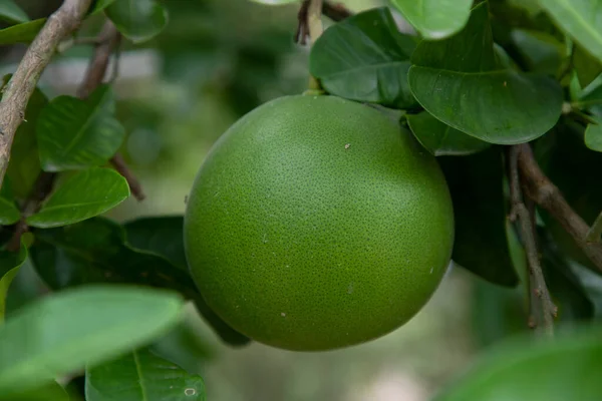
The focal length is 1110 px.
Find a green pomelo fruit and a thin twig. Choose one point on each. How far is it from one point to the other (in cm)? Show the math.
Green pomelo fruit: at (317, 224), depth ≈ 54.3 cm
Thin twig: at (532, 252), depth ≈ 57.2 cm
Difference in the image plane ≈ 11.2 cm
Depth difference = 57.2 - 54.3 = 2.9 cm
Straight-line distance = √(difference in the image plane² + depth difference²) = √(11.2² + 2.9²) = 11.6 cm
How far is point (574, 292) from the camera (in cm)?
68.5
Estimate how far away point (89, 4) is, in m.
0.589
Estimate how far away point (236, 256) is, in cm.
55.9
